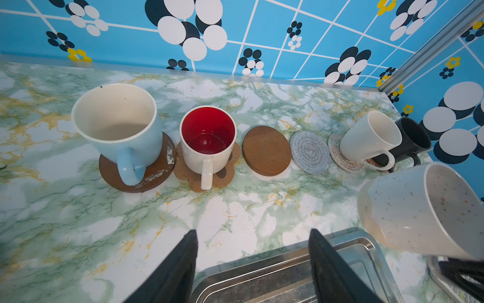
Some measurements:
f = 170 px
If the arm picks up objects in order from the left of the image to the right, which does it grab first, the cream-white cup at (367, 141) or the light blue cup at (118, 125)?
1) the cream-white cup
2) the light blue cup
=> 2
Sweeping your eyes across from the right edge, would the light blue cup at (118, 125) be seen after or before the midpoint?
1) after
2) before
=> 1
